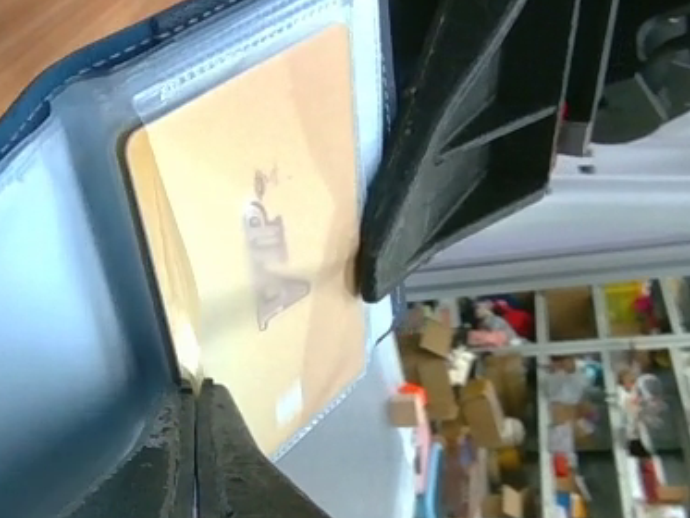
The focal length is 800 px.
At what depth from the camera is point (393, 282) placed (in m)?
0.187

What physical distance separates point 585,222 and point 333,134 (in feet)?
1.261

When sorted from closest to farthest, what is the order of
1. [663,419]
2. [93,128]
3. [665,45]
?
[93,128]
[665,45]
[663,419]

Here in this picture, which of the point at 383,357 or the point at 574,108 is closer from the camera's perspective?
the point at 574,108

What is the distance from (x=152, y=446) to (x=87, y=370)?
2.6cm

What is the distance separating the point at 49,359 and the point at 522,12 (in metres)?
0.150

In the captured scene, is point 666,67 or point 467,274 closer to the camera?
point 666,67

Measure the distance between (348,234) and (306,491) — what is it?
0.482 m

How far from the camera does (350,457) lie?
74.6 cm

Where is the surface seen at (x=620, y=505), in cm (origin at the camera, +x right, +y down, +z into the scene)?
(146.4, 134.7, 457.0)

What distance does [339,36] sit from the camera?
0.495 feet

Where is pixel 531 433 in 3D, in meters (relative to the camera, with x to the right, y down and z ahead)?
(1.075, 1.041, 4.930)

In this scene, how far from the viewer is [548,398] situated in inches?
199.44

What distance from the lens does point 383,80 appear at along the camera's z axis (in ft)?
0.560

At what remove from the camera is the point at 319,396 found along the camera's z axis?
180 mm

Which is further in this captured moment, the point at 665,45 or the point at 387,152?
the point at 665,45

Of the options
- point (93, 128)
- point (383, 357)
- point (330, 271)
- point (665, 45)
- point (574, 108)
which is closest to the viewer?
point (93, 128)

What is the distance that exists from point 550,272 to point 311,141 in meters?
0.679

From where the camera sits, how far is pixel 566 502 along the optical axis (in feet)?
15.216

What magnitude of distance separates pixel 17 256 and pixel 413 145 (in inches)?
3.81

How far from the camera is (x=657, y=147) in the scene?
19.27 inches

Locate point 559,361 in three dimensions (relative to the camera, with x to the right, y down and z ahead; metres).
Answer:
(1.301, 0.649, 5.247)

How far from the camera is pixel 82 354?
120mm
